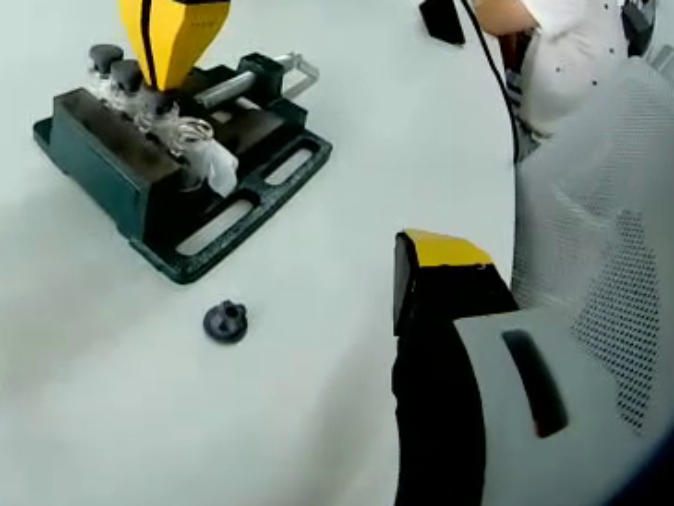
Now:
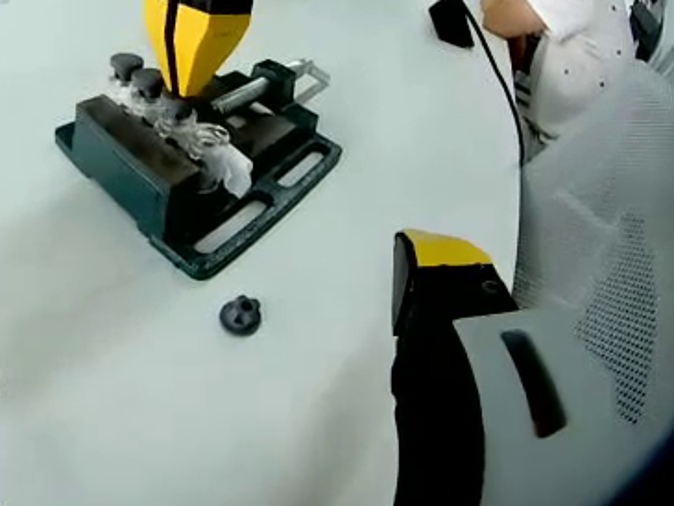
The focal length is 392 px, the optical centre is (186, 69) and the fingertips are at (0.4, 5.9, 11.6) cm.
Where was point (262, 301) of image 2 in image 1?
[249, 307]
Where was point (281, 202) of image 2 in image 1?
[269, 201]
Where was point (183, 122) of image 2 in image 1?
[164, 117]
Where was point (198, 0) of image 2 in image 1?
out of view
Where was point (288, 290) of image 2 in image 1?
[277, 294]
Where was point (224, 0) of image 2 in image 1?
out of view
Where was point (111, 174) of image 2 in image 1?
[89, 171]
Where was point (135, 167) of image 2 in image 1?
[114, 164]
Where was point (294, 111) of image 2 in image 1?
[282, 106]
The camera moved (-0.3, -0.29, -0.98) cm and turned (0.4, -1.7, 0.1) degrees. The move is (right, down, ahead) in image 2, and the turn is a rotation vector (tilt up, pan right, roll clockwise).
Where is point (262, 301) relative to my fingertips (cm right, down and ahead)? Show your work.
Same point in image 1: (249, 307)
Lens distortion: too large to triangulate
Depth by eye: about 15.8 cm
Right of the camera: about 3.6 cm
Down from the camera: about 10.9 cm
From the fingertips = (right, down, depth) - fingertips = (3.6, 10.9, 15.8) - (0.4, 5.9, 11.6) = (3.2, 5.0, 4.2) cm
Between the fingers? no
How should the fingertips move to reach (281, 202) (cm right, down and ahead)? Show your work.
Same point in image 1: (269, 201)
Lens distortion: small
Corrected for the turn = (269, 201) rotated by (-0.4, 1.7, -0.1) degrees = (282, 205)
Parallax in y = 205 - 202 = 3 px, too small to triangulate
Depth by eye: about 21.3 cm
Right of the camera: about 5.5 cm
Down from the camera: about 7.7 cm
From the fingertips = (right, down, depth) - fingertips = (5.5, 7.7, 21.3) - (0.4, 5.9, 11.6) = (5.1, 1.8, 9.7) cm
Between the fingers? no
